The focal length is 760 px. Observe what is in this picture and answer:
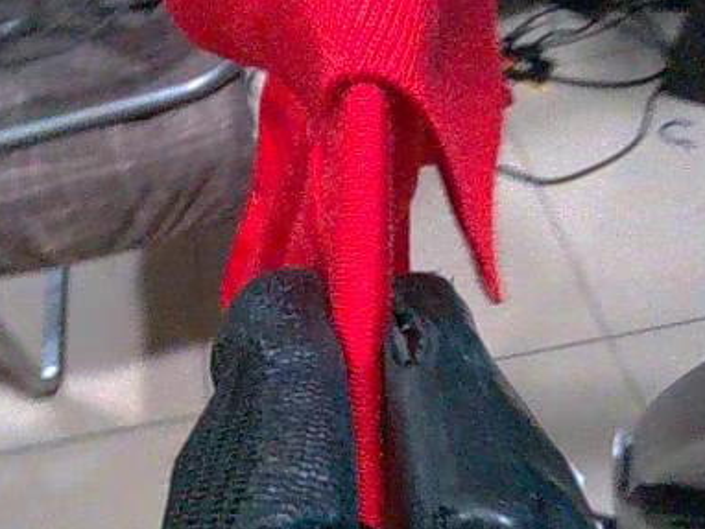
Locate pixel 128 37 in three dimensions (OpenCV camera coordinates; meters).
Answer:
(-0.278, -0.281, 0.892)

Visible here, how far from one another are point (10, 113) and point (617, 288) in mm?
834

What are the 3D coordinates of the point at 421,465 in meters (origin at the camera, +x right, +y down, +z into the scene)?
(0.006, 0.017, 0.063)

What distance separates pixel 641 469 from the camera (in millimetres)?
622

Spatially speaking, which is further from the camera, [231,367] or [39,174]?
[39,174]

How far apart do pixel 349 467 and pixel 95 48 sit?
36.27 inches

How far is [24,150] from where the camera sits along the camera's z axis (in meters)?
0.77

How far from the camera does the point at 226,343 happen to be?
8.2 centimetres

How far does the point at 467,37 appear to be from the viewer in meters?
0.11

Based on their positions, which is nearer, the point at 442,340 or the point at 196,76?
the point at 442,340

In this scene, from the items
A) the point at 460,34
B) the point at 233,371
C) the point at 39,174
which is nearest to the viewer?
the point at 233,371

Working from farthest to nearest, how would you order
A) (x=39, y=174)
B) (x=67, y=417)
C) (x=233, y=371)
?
1. (x=67, y=417)
2. (x=39, y=174)
3. (x=233, y=371)

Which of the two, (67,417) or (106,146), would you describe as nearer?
(106,146)

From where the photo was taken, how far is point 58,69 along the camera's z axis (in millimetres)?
860

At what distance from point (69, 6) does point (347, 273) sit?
96.6 centimetres

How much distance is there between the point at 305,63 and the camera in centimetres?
10.0

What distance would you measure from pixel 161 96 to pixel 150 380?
1.464ft

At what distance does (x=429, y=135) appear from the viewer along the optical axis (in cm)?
9.7

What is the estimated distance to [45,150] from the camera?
768mm

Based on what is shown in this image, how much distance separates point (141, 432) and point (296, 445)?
39.59 inches

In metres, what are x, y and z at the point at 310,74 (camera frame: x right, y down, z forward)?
(-0.006, -0.025, 0.097)

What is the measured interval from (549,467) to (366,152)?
0.122 feet

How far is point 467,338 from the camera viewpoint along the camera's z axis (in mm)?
77
